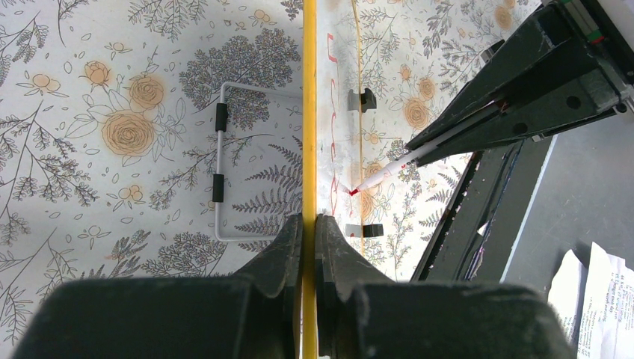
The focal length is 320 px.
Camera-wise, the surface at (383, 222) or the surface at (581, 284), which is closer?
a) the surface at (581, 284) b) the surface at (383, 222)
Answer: b) the surface at (383, 222)
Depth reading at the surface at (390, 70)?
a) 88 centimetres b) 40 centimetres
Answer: b) 40 centimetres
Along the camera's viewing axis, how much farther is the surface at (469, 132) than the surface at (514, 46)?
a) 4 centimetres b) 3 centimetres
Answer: a) 4 centimetres
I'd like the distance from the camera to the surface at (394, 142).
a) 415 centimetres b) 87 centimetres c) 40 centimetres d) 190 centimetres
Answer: c) 40 centimetres
